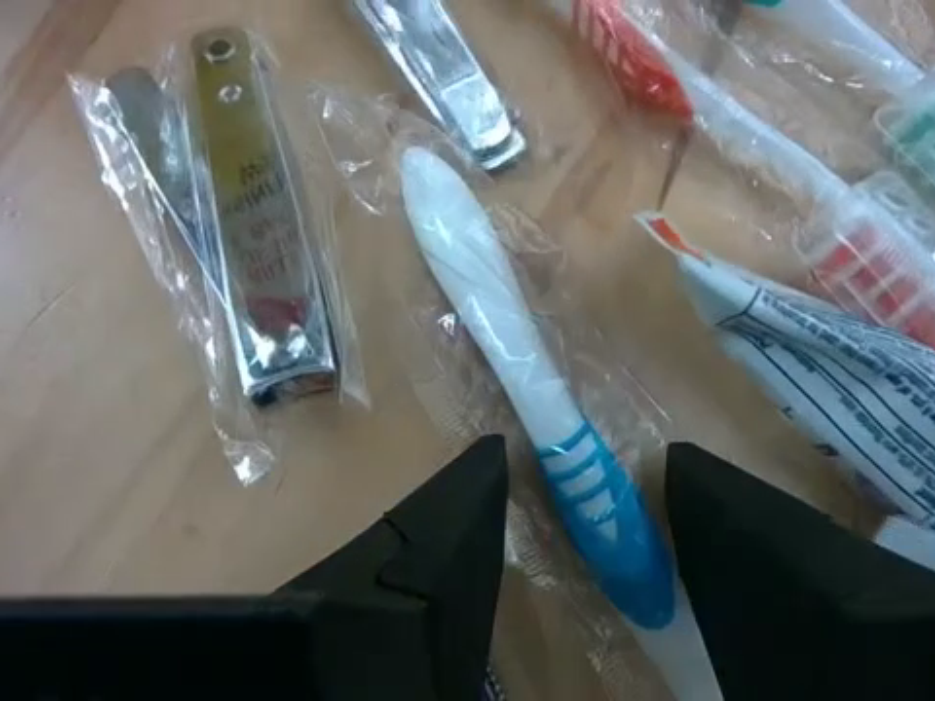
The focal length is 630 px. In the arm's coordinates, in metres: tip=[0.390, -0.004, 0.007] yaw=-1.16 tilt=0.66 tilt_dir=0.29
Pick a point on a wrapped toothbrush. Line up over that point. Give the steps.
Wrapped toothbrush: at (524, 370)
Where the gripper would land: (587, 466)
Offset right in the picture ≈ -0.012 m
Offset up in the picture ≈ 0.016 m
Picture right, in the arm's axes = (cos(yaw), sin(yaw)) = (cos(-1.16), sin(-1.16)) = (0.399, -0.917)
Picture up, in the arm's axes = (-sin(yaw), cos(yaw)) = (0.917, 0.399)
Move = offset right * picture right + offset up * picture up = -0.012 * (0.399, -0.917) + 0.016 * (0.917, 0.399) = (0.010, 0.017) m
Goal = tip + move = (0.390, -0.004) + (0.010, 0.017) = (0.400, 0.013) m
Distance to move = sqrt(0.010^2 + 0.017^2) = 0.01972 m
Lined up to begin with (within 0.02 m)? 0.01972 < 0.02, so yes
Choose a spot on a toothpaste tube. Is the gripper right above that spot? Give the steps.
Toothpaste tube: at (914, 429)
Where the gripper would land: (587, 466)
Offset right in the picture ≈ 0.047 m
Offset up in the picture ≈ 0.003 m
Picture right, in the arm's axes = (cos(yaw), sin(yaw)) = (cos(-1.16), sin(-1.16)) = (0.399, -0.917)
Picture up, in the arm's axes = (-sin(yaw), cos(yaw)) = (0.917, 0.399)
Move = offset right * picture right + offset up * picture up = 0.047 * (0.399, -0.917) + 0.003 * (0.917, 0.399) = (0.022, -0.042) m
Goal = tip + move = (0.390, -0.004) + (0.022, -0.042) = (0.412, -0.046) m
Distance to move = sqrt(0.022^2 + (-0.042)^2) = 0.047 m
Lined up (within 0.02 m)? 0.047 >= 0.02, so no
